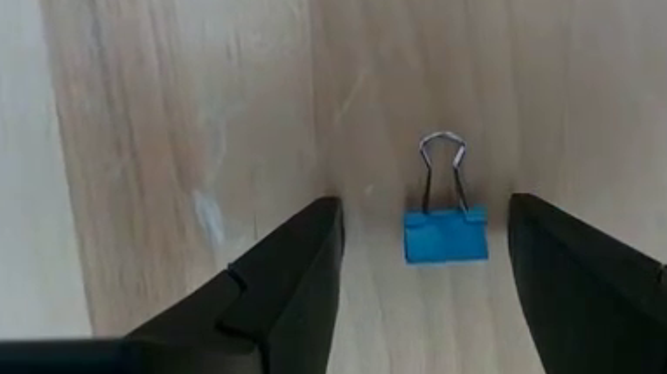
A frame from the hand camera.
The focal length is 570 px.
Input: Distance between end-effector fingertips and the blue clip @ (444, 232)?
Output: The blue clip @ (444, 232) is 0.3 inches away.
